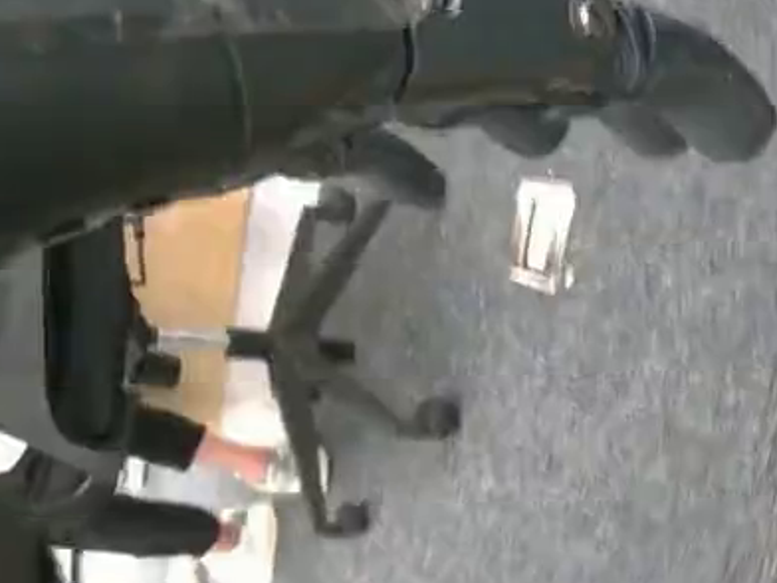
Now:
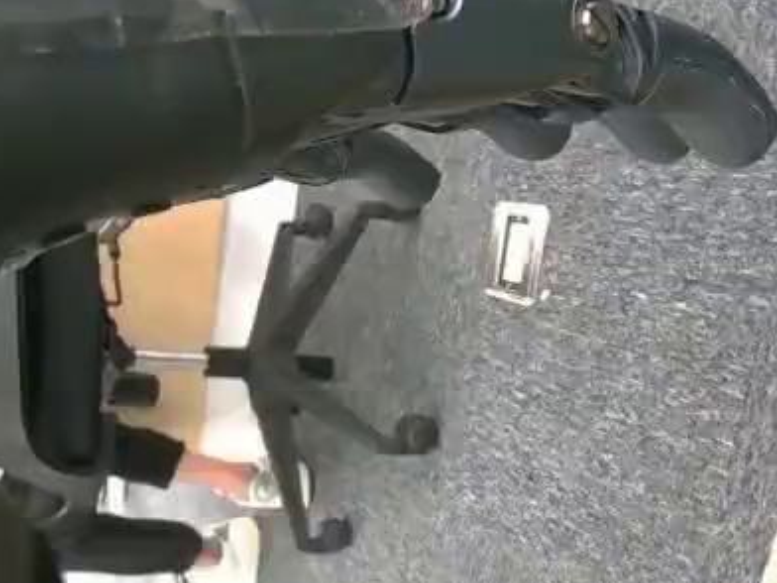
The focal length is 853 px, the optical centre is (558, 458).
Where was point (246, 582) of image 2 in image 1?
[263, 567]
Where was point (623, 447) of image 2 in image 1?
[645, 431]
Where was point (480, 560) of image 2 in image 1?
[498, 545]
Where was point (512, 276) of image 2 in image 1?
[535, 261]
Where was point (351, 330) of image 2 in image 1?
[373, 314]
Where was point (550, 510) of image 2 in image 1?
[569, 495]
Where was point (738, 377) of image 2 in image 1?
[764, 360]
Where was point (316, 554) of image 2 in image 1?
[333, 539]
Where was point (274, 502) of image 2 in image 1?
[292, 487]
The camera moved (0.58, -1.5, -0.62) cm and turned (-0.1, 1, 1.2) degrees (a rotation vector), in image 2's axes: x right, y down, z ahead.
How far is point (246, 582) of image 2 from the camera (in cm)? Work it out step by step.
In image 1: (263, 567)
Lens distortion: small
Without the rotation = (263, 567) rotated by (0.1, -1, -1.2) degrees = (249, 573)
Parallax in y = 573 - 582 = -9 px, too small to triangulate
Depth by eye ≈ 135.3 cm
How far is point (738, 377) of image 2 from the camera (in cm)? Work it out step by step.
In image 1: (764, 360)
Lens distortion: small
Without the rotation = (764, 360) rotated by (0.1, -1, -1.2) degrees = (746, 355)
Parallax in y = 355 - 377 = -22 px
Pixels from centre = 355 - 458 = -103 px
Depth = (focal length × move down - pixels from centre × move ahead) / parallax = (853 × (-1.5) - (-103) × (-0.62)) / (-22) = (-1279.5 - 63.86) / (-22) = -1343.36 / (-22) = 61.1 cm
